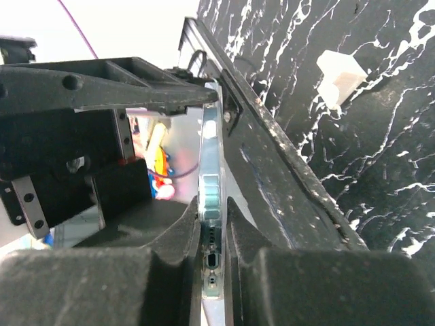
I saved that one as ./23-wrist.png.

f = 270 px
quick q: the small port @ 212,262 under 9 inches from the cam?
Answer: Yes.
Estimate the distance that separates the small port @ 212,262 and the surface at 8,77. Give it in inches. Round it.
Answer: ~5 inches.
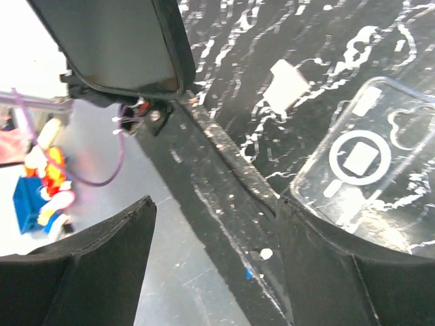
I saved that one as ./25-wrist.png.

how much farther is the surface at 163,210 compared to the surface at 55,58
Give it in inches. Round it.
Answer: ~4 inches.
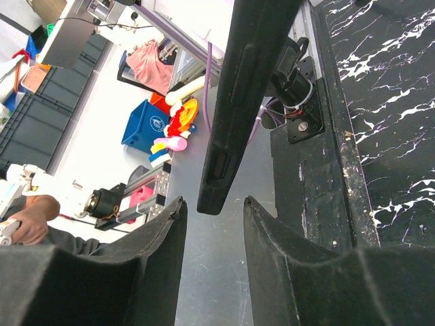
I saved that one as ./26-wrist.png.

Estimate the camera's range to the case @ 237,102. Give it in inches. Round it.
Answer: ~3 inches.
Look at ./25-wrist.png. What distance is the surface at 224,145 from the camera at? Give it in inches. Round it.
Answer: ~15 inches.
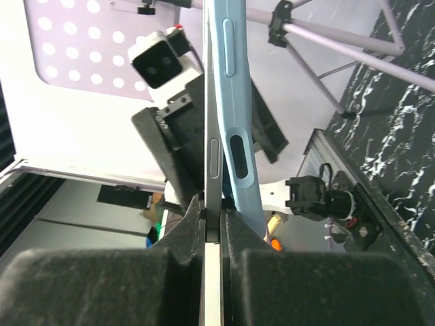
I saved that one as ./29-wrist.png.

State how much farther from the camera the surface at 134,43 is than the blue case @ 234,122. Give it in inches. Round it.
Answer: ~15 inches.
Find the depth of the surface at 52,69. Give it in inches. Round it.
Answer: ~20 inches.
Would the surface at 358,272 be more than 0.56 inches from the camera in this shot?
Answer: Yes.
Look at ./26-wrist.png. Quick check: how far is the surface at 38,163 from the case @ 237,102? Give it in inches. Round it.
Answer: ~90 inches.
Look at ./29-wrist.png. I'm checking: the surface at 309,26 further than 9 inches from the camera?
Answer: Yes.
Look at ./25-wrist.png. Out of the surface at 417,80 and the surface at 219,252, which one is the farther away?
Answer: The surface at 219,252.
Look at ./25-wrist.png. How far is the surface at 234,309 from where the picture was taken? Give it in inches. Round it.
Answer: ~15 inches.
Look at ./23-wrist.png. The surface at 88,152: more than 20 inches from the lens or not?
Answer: No.
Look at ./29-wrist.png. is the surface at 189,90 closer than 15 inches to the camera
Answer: Yes.
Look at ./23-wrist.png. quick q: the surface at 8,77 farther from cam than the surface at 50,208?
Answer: No.
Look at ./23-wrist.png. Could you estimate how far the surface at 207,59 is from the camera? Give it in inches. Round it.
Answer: ~24 inches.
